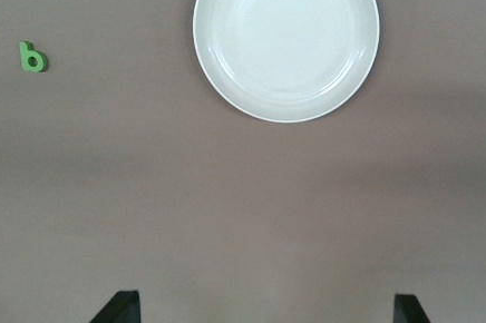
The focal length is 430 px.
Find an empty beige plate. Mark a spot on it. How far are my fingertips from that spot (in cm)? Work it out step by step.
Where the fingertips would meet: pixel (271, 303), depth ≈ 16.4 cm
Empty beige plate: pixel (284, 26), depth ≈ 47.2 cm
Forward = object depth − fingertip depth = 47.2 − 16.4 = 30.8 cm
Right of the fingertips ≈ -0.5 cm
Down from the fingertips ≈ -19.2 cm
Distance = √(forward² + right² + down²) = √(30.8² + (-0.5)² + (-19.2)²) = 36.3 cm
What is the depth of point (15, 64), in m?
0.486
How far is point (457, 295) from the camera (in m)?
0.604
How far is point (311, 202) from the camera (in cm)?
55.1
